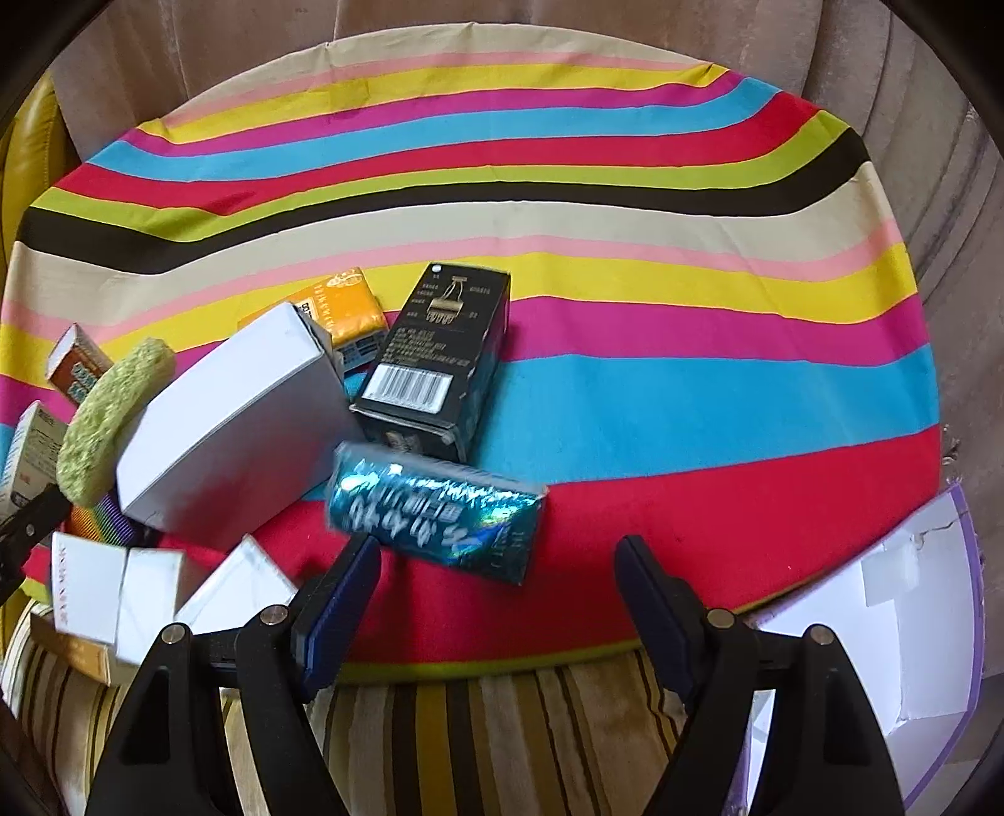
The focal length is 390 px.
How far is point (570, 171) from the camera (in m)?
0.298
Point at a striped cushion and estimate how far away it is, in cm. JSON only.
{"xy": [502, 721], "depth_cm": 10.0}
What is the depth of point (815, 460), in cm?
15.7
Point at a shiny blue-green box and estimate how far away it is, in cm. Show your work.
Position in the image: (433, 512)
Edge pixels: (418, 557), (444, 461)
Size in the image = √((444 - 418)² + (557 - 461)²) = 99 px
Physical size ≈ 3.2 cm
Depth = focal length · physical size / size in the image = 390 · 3.2 / 99 = 12.6 cm
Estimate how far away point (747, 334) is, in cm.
19.9
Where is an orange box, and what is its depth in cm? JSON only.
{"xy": [352, 305], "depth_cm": 16.3}
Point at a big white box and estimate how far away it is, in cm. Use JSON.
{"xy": [238, 420], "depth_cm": 9.4}
